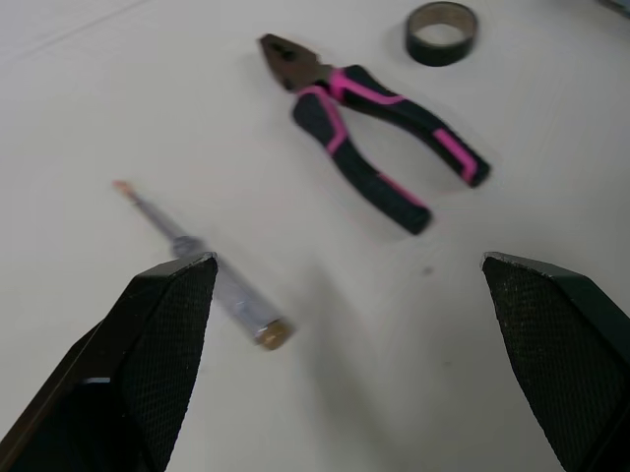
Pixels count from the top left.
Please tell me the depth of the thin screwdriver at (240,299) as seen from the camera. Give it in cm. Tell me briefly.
The depth of the thin screwdriver at (240,299) is 17.0 centimeters.
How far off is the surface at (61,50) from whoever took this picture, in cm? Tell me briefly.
Relative to the camera, the surface at (61,50) sits at a depth of 27.3 centimeters.
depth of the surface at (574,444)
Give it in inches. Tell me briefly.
Along the camera's viewing axis, the surface at (574,444) is 2.6 inches out.
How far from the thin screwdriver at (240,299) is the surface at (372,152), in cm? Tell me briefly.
The distance of the surface at (372,152) from the thin screwdriver at (240,299) is about 9.8 centimeters.
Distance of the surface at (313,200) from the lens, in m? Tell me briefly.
In this image, the depth of the surface at (313,200) is roughly 0.191 meters.
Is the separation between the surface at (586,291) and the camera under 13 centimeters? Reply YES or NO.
YES
